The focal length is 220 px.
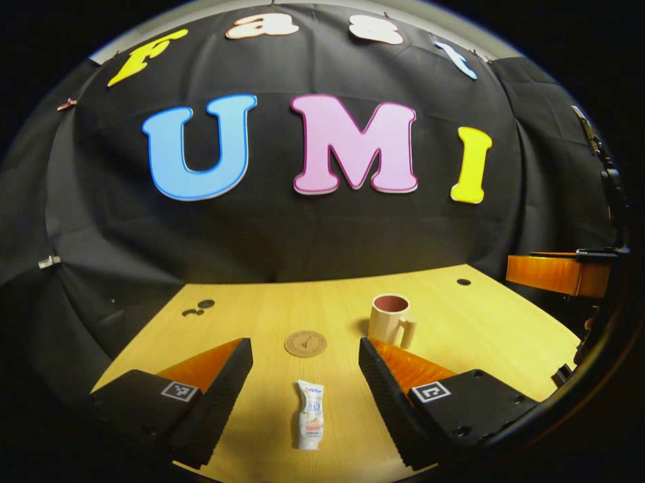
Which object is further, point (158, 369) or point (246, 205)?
point (246, 205)

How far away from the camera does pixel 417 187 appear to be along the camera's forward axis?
22.87 inches

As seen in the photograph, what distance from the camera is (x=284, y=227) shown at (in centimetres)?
58.5

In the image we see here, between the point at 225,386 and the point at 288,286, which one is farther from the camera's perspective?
the point at 288,286

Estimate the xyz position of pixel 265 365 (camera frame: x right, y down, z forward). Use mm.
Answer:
(-104, 265, 330)

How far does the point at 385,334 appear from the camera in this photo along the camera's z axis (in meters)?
0.38

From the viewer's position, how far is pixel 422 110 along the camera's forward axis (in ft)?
1.58

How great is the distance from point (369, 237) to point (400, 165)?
0.26 metres

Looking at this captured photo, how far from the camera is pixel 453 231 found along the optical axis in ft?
2.16

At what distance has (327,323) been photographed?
1.538 ft

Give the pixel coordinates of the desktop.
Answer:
(482, 335)

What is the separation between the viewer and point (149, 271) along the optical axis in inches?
21.19

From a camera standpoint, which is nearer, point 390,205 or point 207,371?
point 207,371

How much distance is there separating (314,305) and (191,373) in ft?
1.59

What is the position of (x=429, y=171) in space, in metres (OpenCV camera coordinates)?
(0.325, -0.241, 0.562)

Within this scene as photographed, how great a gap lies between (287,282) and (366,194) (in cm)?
38.9

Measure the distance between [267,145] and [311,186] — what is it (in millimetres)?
169

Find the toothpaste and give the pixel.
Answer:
[310, 414]

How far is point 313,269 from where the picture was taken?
0.66 m
